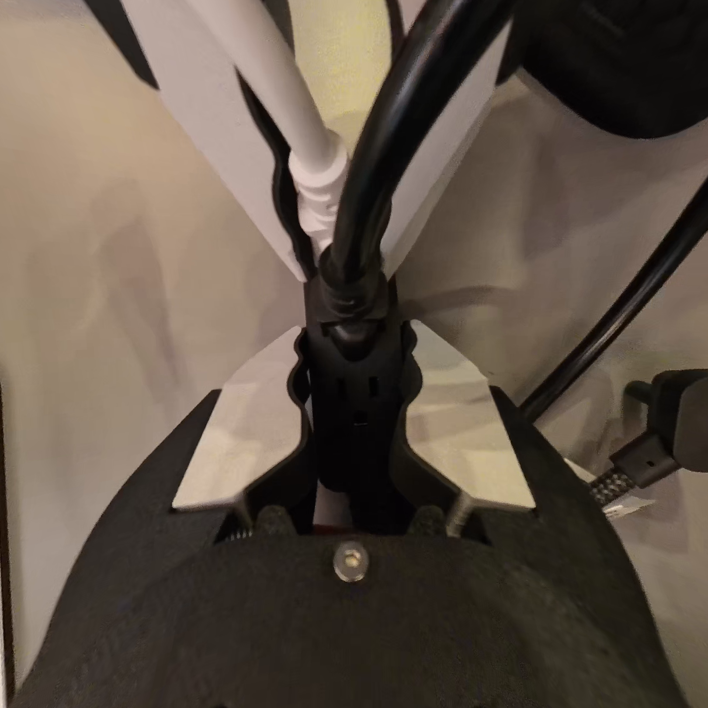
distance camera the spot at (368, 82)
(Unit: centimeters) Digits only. 15.4
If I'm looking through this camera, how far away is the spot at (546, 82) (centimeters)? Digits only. 14.7
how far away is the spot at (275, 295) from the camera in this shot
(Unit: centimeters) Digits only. 14.8
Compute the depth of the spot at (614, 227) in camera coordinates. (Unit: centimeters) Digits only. 14.3
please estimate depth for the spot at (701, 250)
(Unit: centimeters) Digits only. 14.0
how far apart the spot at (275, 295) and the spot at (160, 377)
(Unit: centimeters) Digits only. 7.0
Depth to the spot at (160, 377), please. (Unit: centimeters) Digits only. 14.7
